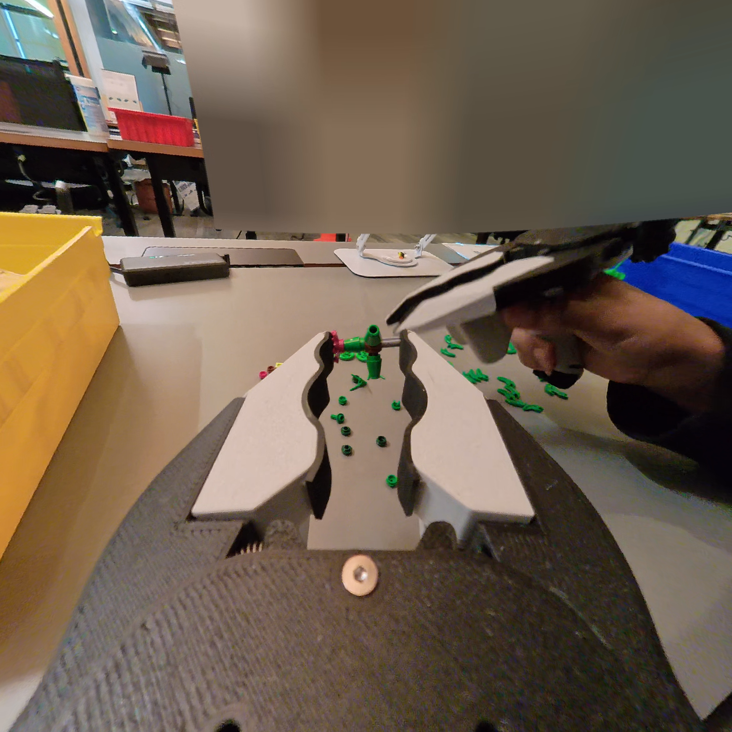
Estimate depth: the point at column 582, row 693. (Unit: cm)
4cm
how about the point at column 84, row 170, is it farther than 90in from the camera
no
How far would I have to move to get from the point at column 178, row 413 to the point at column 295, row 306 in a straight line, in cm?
22cm
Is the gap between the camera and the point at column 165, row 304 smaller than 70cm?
yes
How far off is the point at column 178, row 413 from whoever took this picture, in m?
0.23m
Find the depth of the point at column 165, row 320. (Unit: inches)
13in
